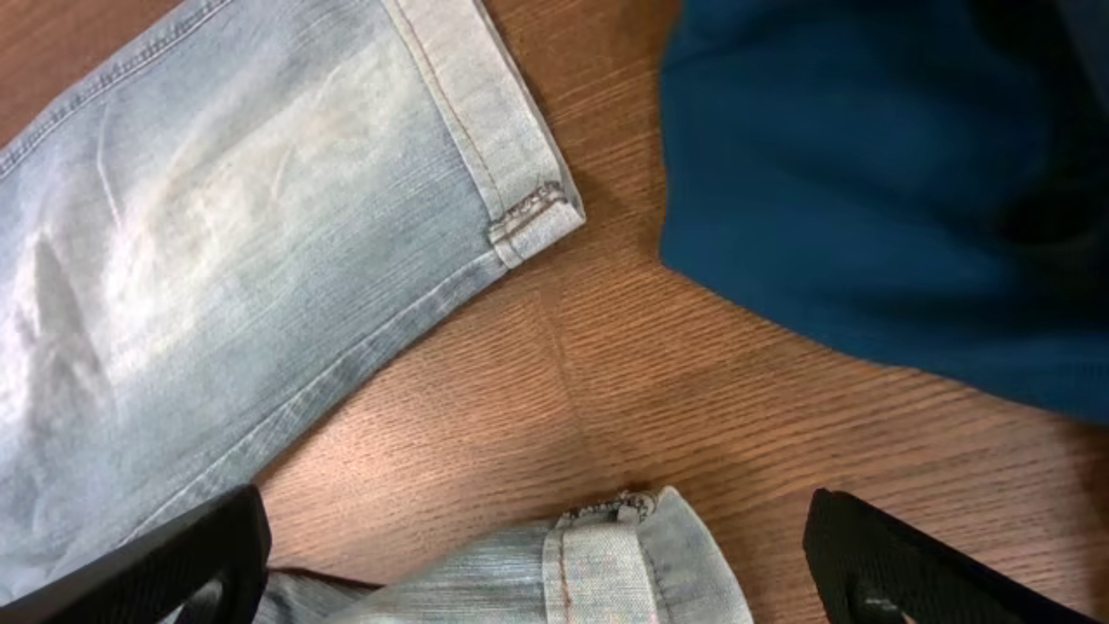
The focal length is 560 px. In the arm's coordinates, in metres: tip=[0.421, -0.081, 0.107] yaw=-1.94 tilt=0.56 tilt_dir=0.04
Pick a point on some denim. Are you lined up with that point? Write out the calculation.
Denim: pixel (290, 179)
Spot straight below the gripper: (627, 430)
Offset right in the image ≈ -0.154 m
Offset up in the image ≈ 0.107 m
Image right, in the arm's axes = (cos(yaw), sin(yaw)) = (cos(-1.94), sin(-1.94)) = (-0.361, -0.933)
Image up, in the arm's axes = (-sin(yaw), cos(yaw)) = (0.933, -0.361)
Move = offset right × image right + offset up × image up = -0.154 × (-0.361, -0.933) + 0.107 × (0.933, -0.361) = (0.155, 0.105) m
New position = tip + move = (0.421, -0.081) + (0.155, 0.105) = (0.576, 0.024) m
Length of the move = √(0.155² + 0.105²) = 0.187 m
Lined up (within 0.02 m)? 0.187 ≥ 0.02, so no
